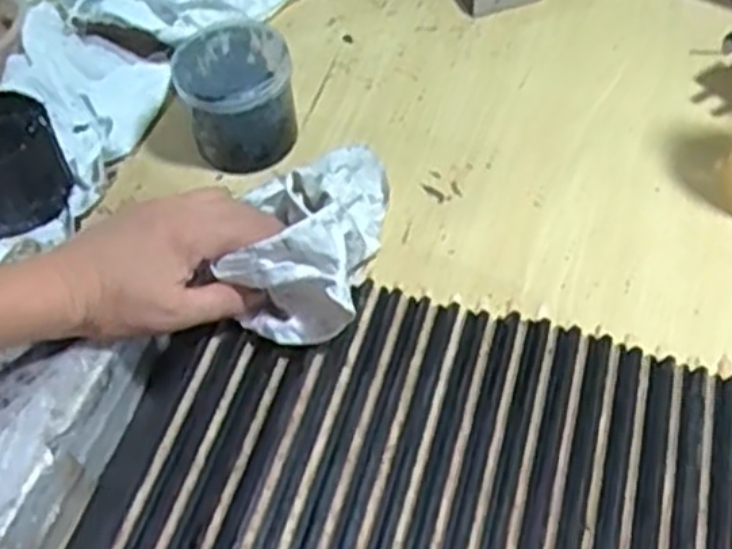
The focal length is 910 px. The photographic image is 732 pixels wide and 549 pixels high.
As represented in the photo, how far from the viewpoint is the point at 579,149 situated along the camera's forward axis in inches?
26.62

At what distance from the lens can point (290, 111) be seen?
2.238 ft

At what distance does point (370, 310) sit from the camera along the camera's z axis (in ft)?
1.788

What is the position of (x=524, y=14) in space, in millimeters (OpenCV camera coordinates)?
(137, -226, 784)

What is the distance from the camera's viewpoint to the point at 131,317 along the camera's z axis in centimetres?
50.3

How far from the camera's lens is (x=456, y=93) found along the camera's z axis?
2.375 ft

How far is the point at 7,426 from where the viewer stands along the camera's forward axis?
1.614 feet

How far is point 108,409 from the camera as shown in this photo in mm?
523

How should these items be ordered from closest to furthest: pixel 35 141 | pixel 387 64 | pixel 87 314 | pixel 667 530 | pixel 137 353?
pixel 667 530, pixel 87 314, pixel 137 353, pixel 35 141, pixel 387 64

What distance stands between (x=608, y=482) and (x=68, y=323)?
0.969 ft

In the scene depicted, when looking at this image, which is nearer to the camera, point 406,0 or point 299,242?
point 299,242

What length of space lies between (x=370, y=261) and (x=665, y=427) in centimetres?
22.7

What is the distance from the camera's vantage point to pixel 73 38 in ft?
2.648

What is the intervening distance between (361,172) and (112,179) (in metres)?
0.192

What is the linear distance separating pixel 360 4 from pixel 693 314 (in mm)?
412

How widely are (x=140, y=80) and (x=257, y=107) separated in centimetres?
17.6

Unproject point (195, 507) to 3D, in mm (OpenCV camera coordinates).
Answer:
(-88, 121, 480)

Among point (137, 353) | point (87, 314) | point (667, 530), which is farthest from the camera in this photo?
point (137, 353)

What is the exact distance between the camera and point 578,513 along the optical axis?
0.456 m

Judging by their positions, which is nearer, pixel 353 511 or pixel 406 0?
pixel 353 511

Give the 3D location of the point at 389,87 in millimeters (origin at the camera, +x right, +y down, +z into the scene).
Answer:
(19, -153, 745)

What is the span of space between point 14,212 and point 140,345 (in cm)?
18.7

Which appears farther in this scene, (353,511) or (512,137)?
(512,137)
